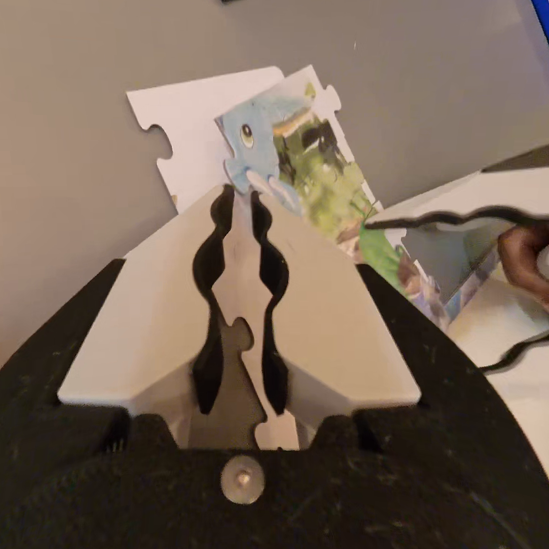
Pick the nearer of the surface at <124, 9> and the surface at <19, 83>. surface at <19, 83>
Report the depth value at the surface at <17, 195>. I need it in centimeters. 12.1
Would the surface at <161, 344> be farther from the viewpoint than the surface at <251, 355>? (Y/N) N
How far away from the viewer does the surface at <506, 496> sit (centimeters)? 5.9
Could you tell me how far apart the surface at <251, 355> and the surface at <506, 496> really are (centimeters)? 12.6
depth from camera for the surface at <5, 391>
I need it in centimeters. 6.5
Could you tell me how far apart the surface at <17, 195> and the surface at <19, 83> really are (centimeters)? 4.3
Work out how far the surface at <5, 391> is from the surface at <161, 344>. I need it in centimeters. 2.8
